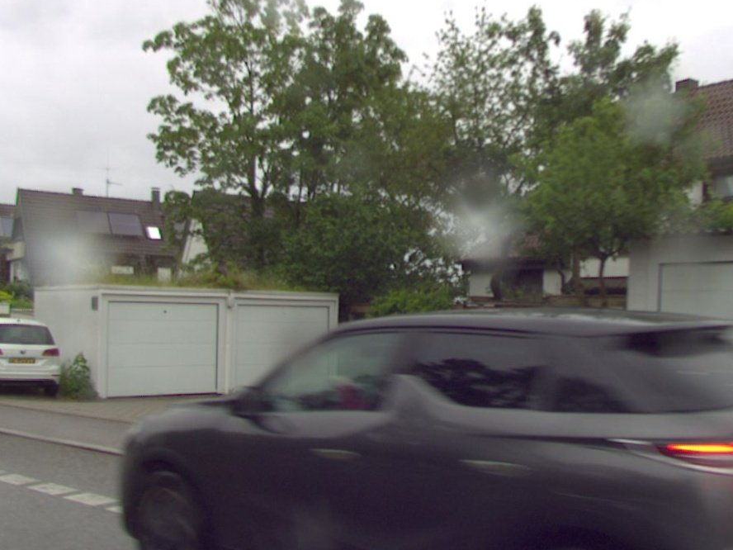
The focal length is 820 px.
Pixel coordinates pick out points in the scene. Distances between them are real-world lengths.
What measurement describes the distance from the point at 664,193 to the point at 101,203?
5256cm

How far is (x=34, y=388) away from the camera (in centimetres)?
1772

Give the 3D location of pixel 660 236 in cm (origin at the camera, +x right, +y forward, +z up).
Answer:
(379, 1058, 48)

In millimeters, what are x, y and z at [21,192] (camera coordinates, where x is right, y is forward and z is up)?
(-22889, 55431, 5272)

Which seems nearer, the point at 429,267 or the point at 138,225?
the point at 429,267

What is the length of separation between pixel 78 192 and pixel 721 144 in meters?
54.7

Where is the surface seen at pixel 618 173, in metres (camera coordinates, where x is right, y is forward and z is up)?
(3.61, 11.79, 1.42)

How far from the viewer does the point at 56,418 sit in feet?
40.9

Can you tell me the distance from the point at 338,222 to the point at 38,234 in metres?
38.4

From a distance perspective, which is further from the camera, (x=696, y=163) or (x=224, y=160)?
(x=224, y=160)

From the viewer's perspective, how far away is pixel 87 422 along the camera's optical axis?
1183 cm

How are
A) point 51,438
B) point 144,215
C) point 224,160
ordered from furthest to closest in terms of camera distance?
point 144,215 → point 224,160 → point 51,438

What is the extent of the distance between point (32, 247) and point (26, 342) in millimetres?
38449

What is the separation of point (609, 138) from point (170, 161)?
1627 cm

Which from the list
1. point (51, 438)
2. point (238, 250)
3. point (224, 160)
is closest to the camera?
point (51, 438)

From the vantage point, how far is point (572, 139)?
14.0m

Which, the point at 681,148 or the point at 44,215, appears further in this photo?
the point at 44,215

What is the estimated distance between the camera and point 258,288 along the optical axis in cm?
2037

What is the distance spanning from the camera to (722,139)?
1106 centimetres

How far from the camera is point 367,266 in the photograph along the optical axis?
21172mm

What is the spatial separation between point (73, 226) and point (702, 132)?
50735mm

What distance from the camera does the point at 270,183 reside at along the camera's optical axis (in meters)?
25.7

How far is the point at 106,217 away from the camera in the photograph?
57.2 metres
